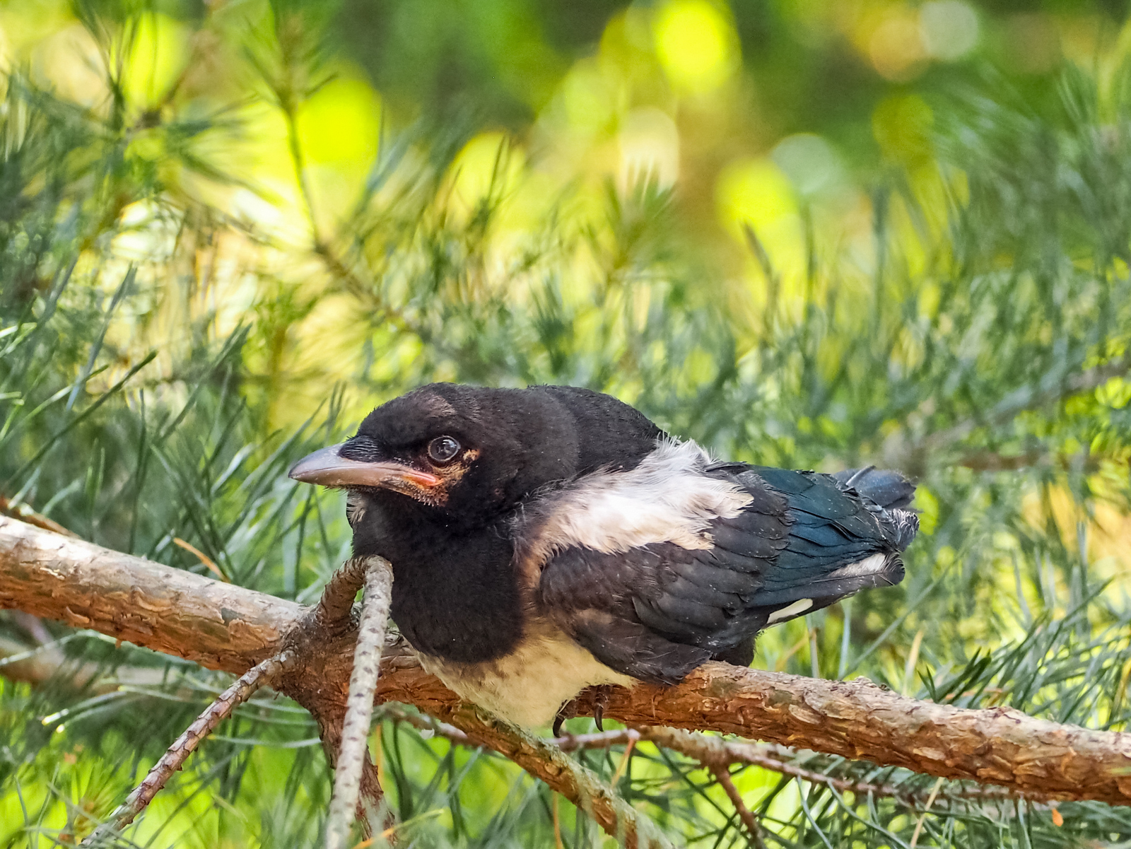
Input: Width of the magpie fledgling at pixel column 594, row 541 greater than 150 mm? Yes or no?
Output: no
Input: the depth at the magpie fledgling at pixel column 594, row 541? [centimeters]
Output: 51
